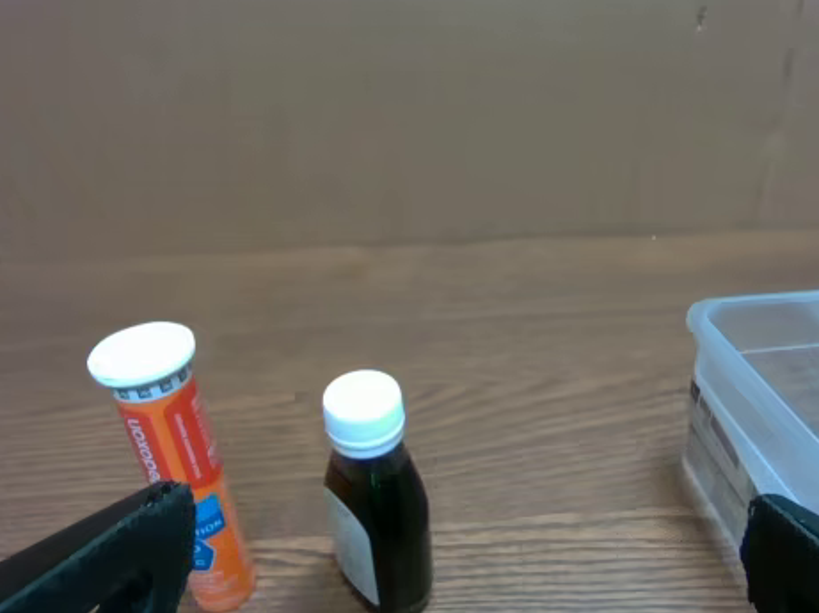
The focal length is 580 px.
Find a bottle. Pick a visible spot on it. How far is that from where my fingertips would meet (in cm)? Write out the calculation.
Where the fingertips would meet: pixel (461, 517), depth ≈ 9.5 cm
Bottle: pixel (377, 507), depth ≈ 22.1 cm
Ahead = object depth - fingertip depth = 22.1 - 9.5 = 12.6 cm
Right of the fingertips ≈ -3.4 cm
Down from the fingertips ≈ 4.1 cm
Distance = sqrt(ahead^2 + right^2 + down^2) = sqrt(12.6^2 + (-3.4)^2 + 4.1^2) = 13.7 cm
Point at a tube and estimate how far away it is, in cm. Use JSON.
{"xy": [164, 462], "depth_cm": 20.6}
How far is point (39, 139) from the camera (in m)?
0.532
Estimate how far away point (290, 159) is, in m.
0.563
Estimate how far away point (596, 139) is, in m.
0.582
